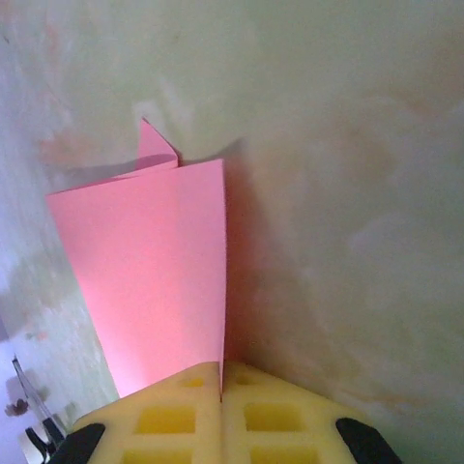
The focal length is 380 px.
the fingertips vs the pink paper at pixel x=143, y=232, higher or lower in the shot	lower
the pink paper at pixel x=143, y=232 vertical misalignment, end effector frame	up by 28 mm
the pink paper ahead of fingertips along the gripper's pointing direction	26 mm
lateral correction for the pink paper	left
